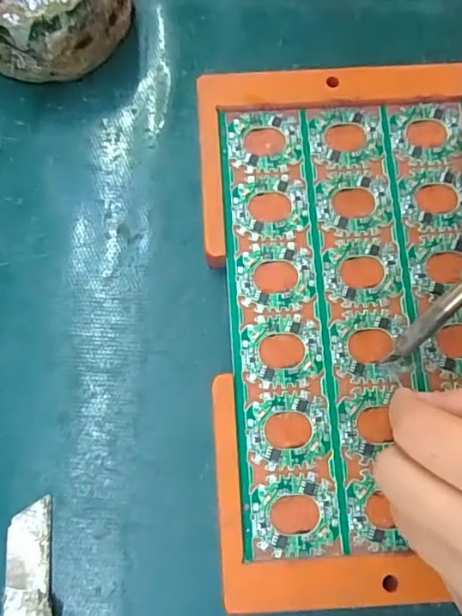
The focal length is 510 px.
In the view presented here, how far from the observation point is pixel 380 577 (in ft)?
0.635

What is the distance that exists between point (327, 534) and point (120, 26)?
26.2cm

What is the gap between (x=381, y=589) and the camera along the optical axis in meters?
0.193

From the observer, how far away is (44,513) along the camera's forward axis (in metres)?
0.212

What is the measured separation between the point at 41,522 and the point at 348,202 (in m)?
0.198

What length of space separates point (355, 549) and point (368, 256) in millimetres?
127

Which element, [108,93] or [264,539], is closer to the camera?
[264,539]

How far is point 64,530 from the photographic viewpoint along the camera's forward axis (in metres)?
0.211

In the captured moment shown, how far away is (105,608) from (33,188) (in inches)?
7.62

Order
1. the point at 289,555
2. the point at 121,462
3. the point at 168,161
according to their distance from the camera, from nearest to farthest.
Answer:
the point at 289,555 < the point at 121,462 < the point at 168,161

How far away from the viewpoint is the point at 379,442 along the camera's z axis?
0.698 feet

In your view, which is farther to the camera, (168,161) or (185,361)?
(168,161)

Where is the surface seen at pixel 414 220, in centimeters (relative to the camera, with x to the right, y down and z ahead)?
(8.6, -4.0, 24.2)

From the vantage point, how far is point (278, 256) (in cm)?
23.6

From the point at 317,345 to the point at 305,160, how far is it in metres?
0.090

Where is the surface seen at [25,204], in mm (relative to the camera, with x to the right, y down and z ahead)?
(-99, -50, 251)

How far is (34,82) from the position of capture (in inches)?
10.54

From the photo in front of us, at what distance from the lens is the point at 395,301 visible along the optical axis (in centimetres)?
23.1

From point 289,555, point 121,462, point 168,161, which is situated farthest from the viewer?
point 168,161

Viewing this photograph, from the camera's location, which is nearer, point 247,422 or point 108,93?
point 247,422

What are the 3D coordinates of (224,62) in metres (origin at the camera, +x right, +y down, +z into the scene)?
(-0.003, -0.128, 0.278)

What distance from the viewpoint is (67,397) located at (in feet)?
0.744

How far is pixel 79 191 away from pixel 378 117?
15.0 centimetres
